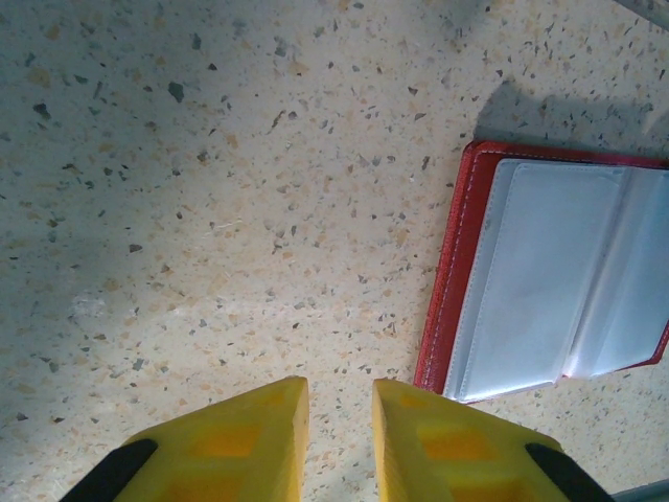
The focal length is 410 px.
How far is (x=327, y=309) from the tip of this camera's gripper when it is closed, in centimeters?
4.2

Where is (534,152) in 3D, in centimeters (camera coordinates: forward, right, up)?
(13.6, 6.8, 3.3)

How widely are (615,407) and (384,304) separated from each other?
0.602 feet

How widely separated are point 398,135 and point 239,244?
0.056 m

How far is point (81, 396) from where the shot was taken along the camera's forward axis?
112 millimetres

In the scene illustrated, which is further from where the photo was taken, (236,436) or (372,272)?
(372,272)

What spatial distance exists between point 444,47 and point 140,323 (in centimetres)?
11.5

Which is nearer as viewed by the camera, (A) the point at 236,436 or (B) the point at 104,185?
(A) the point at 236,436

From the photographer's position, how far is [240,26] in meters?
0.095

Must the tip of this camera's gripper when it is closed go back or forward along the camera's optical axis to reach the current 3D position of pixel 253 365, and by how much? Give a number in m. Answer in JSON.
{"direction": "forward", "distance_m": 0.036}

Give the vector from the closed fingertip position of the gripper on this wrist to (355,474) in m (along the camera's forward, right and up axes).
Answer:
(0.073, 0.008, -0.058)

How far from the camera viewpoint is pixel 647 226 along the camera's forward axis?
0.533ft

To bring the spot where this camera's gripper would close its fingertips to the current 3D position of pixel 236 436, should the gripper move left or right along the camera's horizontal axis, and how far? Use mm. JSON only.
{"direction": "left", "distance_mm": 18}

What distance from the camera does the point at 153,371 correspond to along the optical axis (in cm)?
11.7

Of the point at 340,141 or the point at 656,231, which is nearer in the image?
the point at 340,141

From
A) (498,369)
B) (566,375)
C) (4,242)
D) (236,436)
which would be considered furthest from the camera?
(566,375)

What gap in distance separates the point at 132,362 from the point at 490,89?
0.439 feet

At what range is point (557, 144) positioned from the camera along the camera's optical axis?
14.4 cm

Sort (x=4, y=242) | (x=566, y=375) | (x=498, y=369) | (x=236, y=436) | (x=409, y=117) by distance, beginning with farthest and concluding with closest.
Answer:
(x=566, y=375) → (x=498, y=369) → (x=409, y=117) → (x=4, y=242) → (x=236, y=436)

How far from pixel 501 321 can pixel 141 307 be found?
4.80 inches

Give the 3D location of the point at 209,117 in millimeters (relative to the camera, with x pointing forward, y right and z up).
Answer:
(99, -31, 32)

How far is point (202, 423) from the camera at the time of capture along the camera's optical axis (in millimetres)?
69

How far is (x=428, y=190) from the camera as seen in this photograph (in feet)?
0.427

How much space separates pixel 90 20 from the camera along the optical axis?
8.4 centimetres

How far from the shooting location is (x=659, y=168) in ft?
0.525

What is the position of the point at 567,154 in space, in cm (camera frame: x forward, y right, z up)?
(14.4, 8.3, 3.4)

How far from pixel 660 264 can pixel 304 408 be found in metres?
0.176
